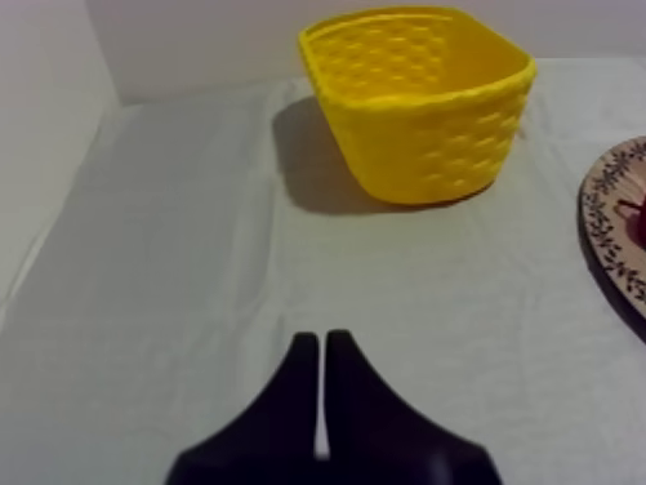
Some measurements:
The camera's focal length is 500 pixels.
depth to the point at (x=123, y=279) = 42 cm.
the point at (x=88, y=428) camera range = 31 cm.
depth at the point at (x=462, y=219) = 42 cm.
the point at (x=393, y=305) depth value = 36 cm.
depth of the point at (x=589, y=124) = 50 cm.
